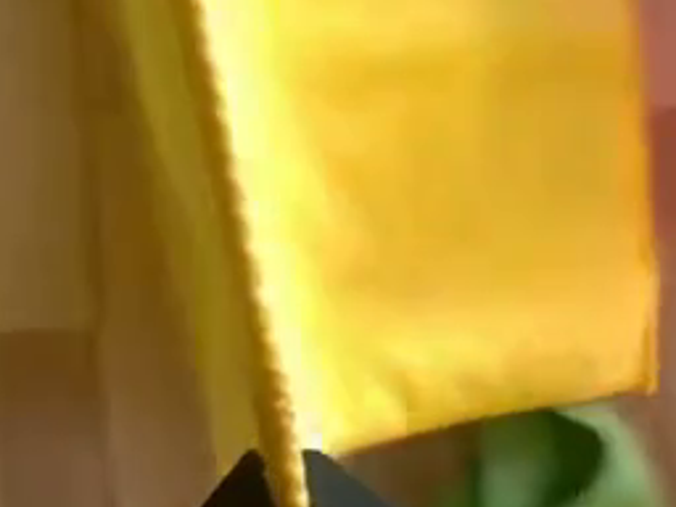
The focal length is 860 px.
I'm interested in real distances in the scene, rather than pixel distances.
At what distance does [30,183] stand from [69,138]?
21mm

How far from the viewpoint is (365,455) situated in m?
0.33

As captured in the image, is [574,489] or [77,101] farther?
[574,489]

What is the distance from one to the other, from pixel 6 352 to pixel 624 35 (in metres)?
0.26

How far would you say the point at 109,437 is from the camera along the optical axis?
0.982 ft

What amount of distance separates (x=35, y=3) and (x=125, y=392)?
140 mm

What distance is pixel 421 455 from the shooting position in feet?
1.11

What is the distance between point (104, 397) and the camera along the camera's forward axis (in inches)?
11.77

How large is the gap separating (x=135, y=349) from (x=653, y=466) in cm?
22.4

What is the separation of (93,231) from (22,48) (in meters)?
0.07

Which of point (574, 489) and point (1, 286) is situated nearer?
point (1, 286)

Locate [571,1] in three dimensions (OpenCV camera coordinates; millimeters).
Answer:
(84, -92, 345)

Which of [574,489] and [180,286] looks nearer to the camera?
[180,286]

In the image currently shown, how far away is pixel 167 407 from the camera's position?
1.007 feet

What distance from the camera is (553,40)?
0.34m

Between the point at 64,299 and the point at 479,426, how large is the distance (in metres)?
0.17

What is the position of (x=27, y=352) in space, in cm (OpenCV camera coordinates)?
(-11.0, 3.5, 29.0)

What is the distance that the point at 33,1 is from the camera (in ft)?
0.96

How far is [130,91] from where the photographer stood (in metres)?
0.30

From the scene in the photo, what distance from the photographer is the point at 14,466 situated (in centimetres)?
28.8

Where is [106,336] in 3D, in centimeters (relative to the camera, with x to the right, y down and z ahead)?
(-8.3, 3.0, 30.0)
